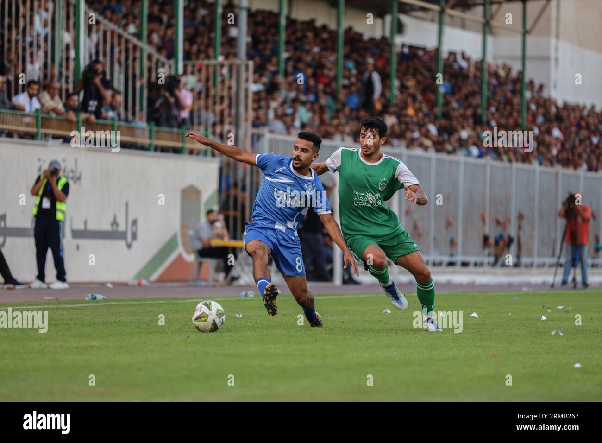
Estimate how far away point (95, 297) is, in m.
15.68
